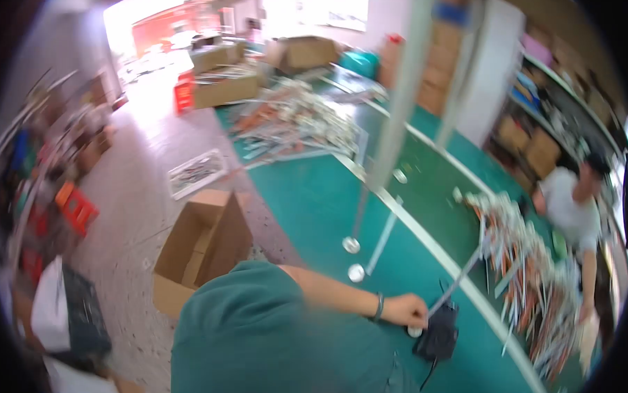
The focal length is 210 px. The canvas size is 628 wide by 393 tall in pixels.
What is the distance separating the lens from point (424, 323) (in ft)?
1.203

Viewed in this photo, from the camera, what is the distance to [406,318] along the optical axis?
360 millimetres

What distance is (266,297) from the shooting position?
0.663ft

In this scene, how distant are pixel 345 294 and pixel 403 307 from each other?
0.419 ft

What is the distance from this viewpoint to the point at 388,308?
0.356 meters

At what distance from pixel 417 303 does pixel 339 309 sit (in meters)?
0.166

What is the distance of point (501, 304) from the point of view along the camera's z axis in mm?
377

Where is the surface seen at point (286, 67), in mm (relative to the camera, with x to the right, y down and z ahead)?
(-193, -924, 1323)

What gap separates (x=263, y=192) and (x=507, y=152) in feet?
6.040

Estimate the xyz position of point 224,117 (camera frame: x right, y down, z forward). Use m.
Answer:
(-0.454, -0.403, 0.971)

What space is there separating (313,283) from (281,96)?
2.574 feet

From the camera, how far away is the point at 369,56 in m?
2.084

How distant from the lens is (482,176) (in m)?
0.725

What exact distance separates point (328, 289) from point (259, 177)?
1.549 ft

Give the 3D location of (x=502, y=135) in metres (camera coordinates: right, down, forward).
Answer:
(1.432, -0.468, 1.096)

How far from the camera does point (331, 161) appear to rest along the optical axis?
28.82 inches

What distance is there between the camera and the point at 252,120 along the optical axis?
0.840 metres
